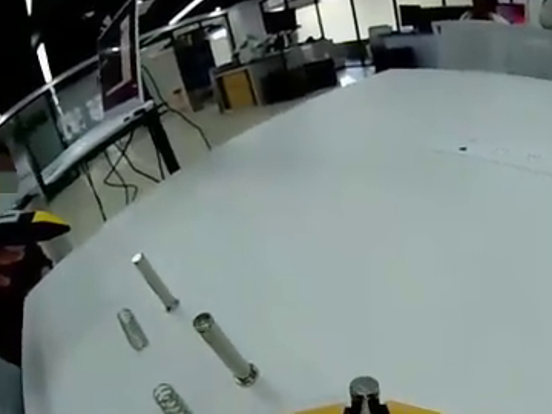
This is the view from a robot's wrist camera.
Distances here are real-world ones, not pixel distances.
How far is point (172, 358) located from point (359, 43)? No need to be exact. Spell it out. Five hundred sixty-eight centimetres
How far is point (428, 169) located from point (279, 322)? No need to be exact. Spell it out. Twenty-five centimetres
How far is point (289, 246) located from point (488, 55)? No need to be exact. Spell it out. Ninety-nine centimetres
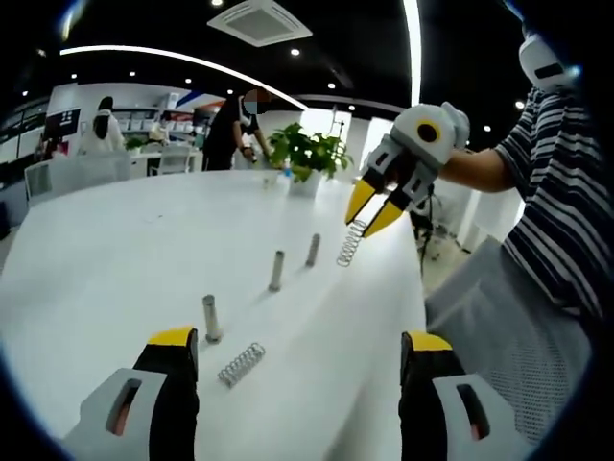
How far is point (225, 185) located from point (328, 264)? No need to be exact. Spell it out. Sixty-six centimetres
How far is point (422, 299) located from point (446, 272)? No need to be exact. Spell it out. Two hundred eighty-three centimetres
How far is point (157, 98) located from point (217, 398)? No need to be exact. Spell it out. Five hundred thirty-three centimetres
